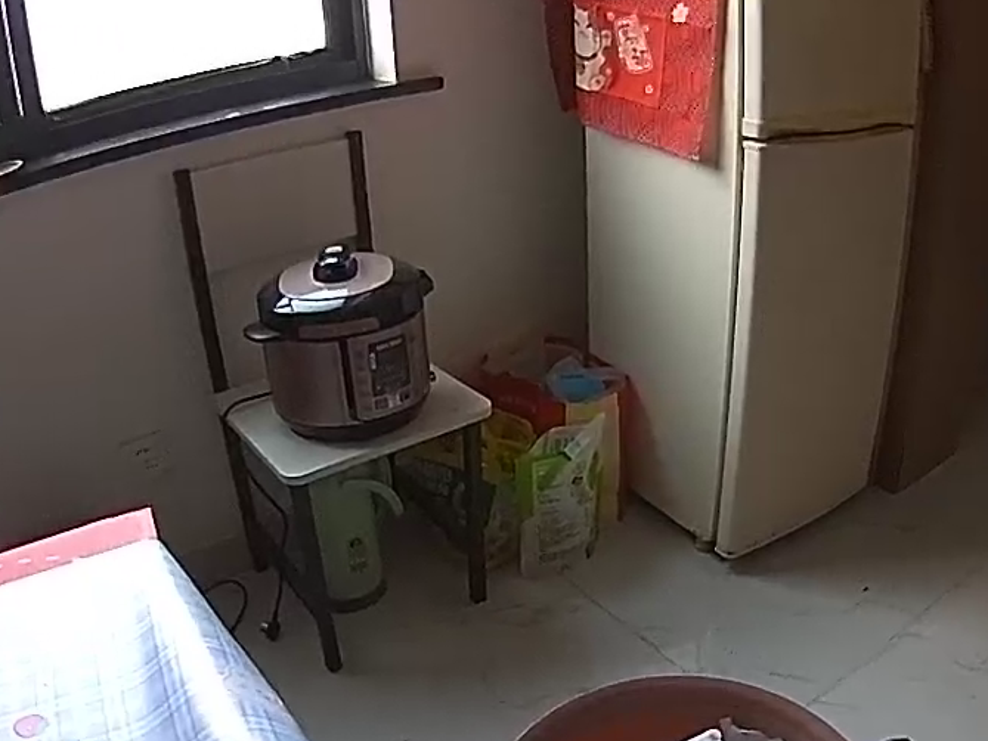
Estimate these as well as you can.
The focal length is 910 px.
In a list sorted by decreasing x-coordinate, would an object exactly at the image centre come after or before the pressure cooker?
before

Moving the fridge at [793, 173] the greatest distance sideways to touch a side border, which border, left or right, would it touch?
left

